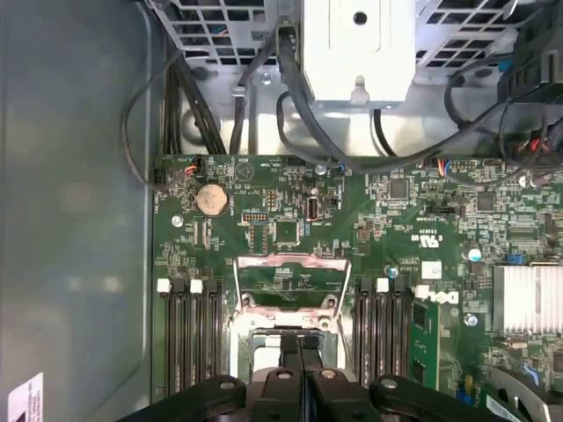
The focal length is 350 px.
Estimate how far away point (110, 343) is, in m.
0.181
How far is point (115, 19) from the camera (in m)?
0.182
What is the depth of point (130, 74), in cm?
20.0
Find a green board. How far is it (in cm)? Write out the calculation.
Position in the image: (405, 220)
Opposite edges: (154, 278), (492, 279)
Apparent size = √((492 - 154)² + (279 - 278)²) = 338 px
True size ≈ 22.3 cm
Distance = focal length · true size / apparent size = 350 · 22.3 / 338 = 23.1 cm
